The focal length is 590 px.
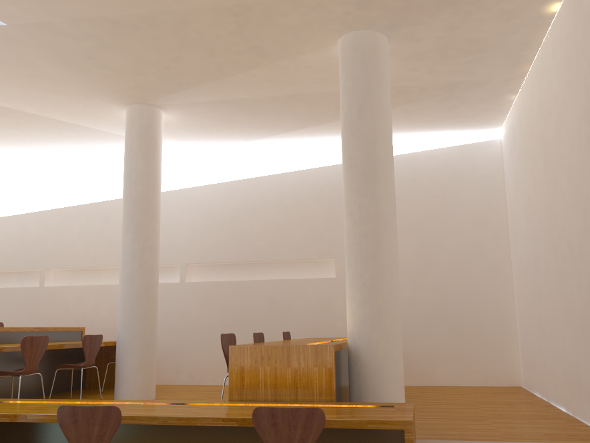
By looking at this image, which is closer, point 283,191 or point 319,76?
point 319,76

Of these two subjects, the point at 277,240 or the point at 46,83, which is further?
the point at 277,240

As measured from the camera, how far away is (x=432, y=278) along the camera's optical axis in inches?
300

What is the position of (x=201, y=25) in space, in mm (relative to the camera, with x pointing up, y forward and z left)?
(1645, 4940, 786)

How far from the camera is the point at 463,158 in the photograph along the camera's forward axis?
780cm

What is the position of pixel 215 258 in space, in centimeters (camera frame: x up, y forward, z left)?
(-51, 824, 110)

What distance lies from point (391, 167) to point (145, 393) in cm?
355

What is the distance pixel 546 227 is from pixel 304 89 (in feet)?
9.11

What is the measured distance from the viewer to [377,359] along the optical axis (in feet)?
14.6

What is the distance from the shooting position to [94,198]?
8.92m

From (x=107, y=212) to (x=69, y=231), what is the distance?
2.11 feet

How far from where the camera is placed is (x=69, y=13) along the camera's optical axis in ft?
15.8

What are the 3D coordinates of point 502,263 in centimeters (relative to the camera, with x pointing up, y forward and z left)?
(-53, 747, -261)

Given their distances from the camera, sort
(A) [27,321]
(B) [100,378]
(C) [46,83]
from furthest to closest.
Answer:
1. (A) [27,321]
2. (B) [100,378]
3. (C) [46,83]

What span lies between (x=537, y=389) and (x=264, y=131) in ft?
14.3

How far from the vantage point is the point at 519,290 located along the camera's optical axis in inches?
275

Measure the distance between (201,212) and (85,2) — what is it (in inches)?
162

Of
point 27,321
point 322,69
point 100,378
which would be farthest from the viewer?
point 27,321

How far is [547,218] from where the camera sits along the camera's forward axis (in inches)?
210

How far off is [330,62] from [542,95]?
1933 millimetres

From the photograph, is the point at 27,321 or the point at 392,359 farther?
the point at 27,321

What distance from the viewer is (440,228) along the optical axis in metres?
7.70

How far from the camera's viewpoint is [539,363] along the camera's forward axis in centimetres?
606
